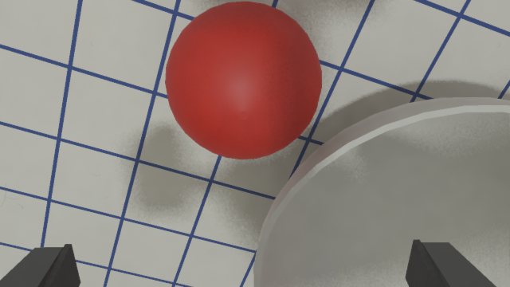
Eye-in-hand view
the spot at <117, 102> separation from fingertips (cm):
14.4
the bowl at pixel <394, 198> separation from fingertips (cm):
16.7
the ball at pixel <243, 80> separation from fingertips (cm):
6.8
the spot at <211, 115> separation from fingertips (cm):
6.5
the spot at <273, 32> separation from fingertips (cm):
8.7
